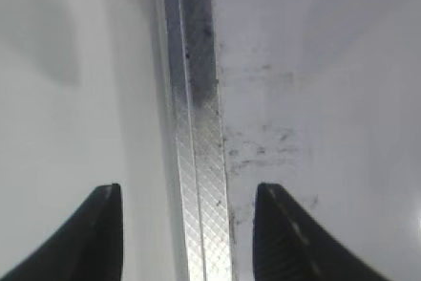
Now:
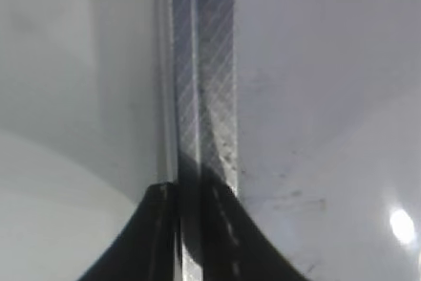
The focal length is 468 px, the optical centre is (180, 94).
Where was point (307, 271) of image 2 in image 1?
[280, 141]
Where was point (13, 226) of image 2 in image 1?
[38, 95]
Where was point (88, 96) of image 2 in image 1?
out of view
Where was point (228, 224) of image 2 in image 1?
on the gripper
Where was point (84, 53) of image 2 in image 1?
out of view
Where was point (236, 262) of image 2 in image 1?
on the gripper
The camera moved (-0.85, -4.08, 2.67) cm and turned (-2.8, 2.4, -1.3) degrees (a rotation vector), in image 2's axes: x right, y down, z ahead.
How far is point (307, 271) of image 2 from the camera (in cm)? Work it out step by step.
Match in image 1: (280, 141)
Lens distortion: small
Corrected for the turn = (280, 141) rotated by (2.8, -2.4, 1.3) degrees = (259, 120)
Parallax in y = 120 - 271 = -151 px
Pixels from centre = 120 - 94 = 26 px
Depth = (focal length * move down - pixels from centre * move ahead) / parallax = (468 * (-4.08) - 26 * 2.67) / (-151) = (-1909.44 - 69.42) / (-151) = -1978.86 / (-151) = 13.1 cm
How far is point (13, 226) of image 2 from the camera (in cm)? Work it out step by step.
Match in image 1: (38, 95)
Lens distortion: small
Corrected for the turn = (38, 95) rotated by (2.8, -2.4, 1.3) degrees = (16, 68)
Parallax in y = 68 - 226 = -158 px
Pixels from centre = 68 - 94 = -26 px
Depth = (focal length * move down - pixels from centre * move ahead) / parallax = (468 * (-4.08) - (-26) * 2.67) / (-158) = (-1909.44 - (-69.42)) / (-158) = -1840.02 / (-158) = 11.6 cm
